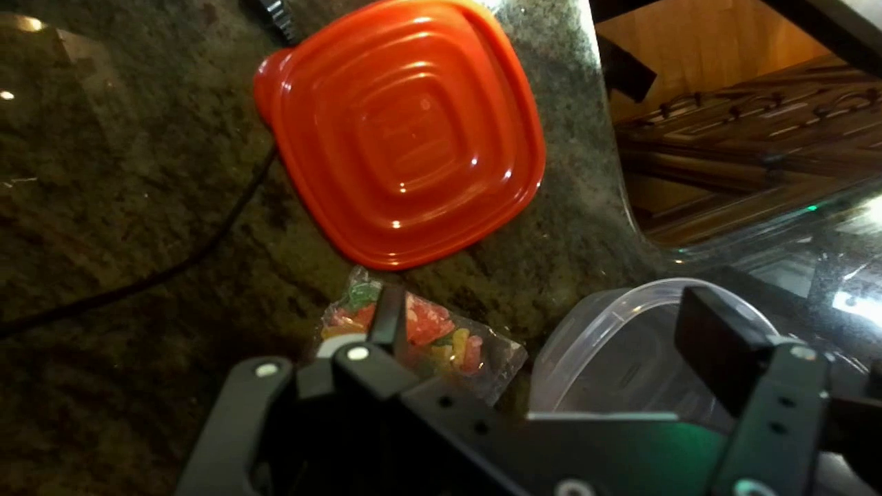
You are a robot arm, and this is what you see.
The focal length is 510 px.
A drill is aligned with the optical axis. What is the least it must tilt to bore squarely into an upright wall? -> 74 deg
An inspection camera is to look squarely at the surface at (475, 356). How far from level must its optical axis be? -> 81 deg
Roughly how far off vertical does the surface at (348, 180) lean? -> 82 deg
